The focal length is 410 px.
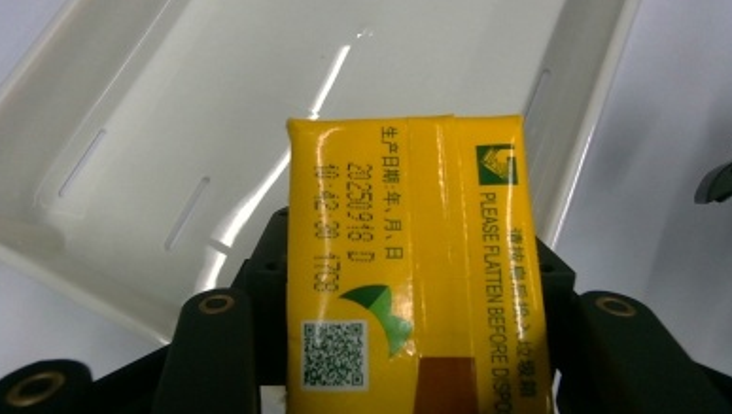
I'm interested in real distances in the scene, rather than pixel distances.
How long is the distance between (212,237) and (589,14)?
0.21 metres

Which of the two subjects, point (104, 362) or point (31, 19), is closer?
point (104, 362)

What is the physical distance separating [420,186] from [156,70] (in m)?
0.19

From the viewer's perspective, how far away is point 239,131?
194 mm

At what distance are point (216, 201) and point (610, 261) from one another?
175 mm

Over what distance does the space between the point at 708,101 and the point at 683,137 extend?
0.03 metres

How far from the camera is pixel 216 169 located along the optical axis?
0.19 m

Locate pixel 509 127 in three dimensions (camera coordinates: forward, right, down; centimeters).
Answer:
(6.9, 2.4, -1.3)

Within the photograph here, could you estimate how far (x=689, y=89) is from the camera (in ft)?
0.67

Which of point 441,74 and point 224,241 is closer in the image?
point 224,241

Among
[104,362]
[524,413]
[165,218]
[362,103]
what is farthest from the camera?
[362,103]

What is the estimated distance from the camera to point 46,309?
0.16 metres

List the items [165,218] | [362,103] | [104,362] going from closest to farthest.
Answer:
[104,362] < [165,218] < [362,103]

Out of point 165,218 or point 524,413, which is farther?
point 165,218

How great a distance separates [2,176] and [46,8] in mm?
102

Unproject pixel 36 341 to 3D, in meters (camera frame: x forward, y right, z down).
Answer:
(0.158, -0.133, 0.054)

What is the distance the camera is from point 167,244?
17.6 cm

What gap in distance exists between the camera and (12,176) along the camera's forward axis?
167mm

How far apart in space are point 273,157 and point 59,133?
0.10m

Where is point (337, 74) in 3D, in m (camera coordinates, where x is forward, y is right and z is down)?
(0.204, -0.014, -0.066)

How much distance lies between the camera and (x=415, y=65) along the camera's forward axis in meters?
0.21

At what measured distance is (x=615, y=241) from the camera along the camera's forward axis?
182 millimetres

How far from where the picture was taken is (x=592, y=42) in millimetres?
187
